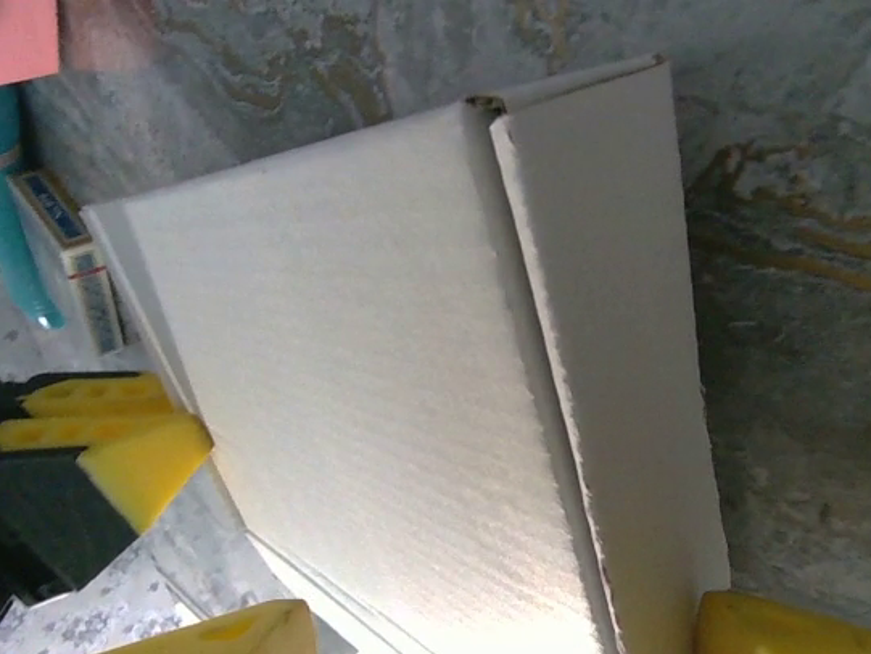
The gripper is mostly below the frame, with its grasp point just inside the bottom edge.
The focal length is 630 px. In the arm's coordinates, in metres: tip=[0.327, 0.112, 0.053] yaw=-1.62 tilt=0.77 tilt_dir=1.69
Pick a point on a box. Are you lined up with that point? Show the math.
Box: at (68, 258)
Going straight down, the gripper lands at: (533, 599)
Offset right in the picture ≈ -0.313 m
Offset up in the picture ≈ -0.024 m (as if seen from straight overhead; perspective puts the point's pixel above the landing spot)
Picture right, in the arm's axes = (cos(yaw), sin(yaw)) = (cos(-1.62), sin(-1.62)) = (-0.049, -0.999)
Picture up, in the arm's axes = (-sin(yaw), cos(yaw)) = (0.999, -0.049)
Move = offset right · picture right + offset up · picture up = -0.313 · (-0.049, -0.999) + (-0.024) · (0.999, -0.049) = (-0.009, 0.314) m
Goal = tip + move = (0.327, 0.112) + (-0.009, 0.314) = (0.318, 0.426) m
Distance to move = √((-0.009)² + 0.314²) = 0.314 m
Lined up (within 0.02 m)? 0.314 ≥ 0.02, so no
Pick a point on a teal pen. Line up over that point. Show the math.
Teal pen: at (4, 240)
Going straight down, the gripper lands at: (533, 599)
Offset right in the picture ≈ -0.393 m
Offset up in the picture ≈ -0.029 m (as if seen from straight overhead; perspective puts the point's pixel above the landing spot)
Picture right, in the arm's axes = (cos(yaw), sin(yaw)) = (cos(-1.62), sin(-1.62)) = (-0.049, -0.999)
Picture up, in the arm's axes = (-sin(yaw), cos(yaw)) = (0.999, -0.049)
Move = offset right · picture right + offset up · picture up = -0.393 · (-0.049, -0.999) + (-0.029) · (0.999, -0.049) = (-0.010, 0.394) m
Goal = tip + move = (0.327, 0.112) + (-0.010, 0.394) = (0.317, 0.506) m
Distance to move = √((-0.010)² + 0.394²) = 0.394 m
Lined up before moving (within 0.02 m)? 0.394 ≥ 0.02, so no
